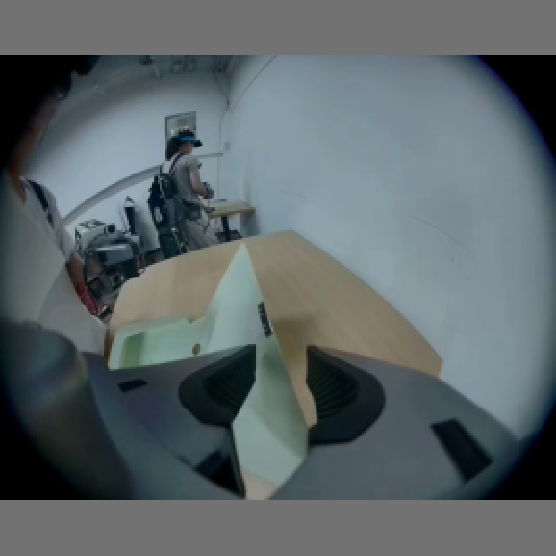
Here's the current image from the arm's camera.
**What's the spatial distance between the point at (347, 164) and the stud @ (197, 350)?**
80.6 cm

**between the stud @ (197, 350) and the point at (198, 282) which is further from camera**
the point at (198, 282)

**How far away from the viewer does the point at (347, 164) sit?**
39.0 cm

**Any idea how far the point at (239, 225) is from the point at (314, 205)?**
193.0 cm

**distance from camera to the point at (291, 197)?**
77.0 cm

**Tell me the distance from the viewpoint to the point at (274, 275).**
50.1 cm

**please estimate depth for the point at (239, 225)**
222.3 cm

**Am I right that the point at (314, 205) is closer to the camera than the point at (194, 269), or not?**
no

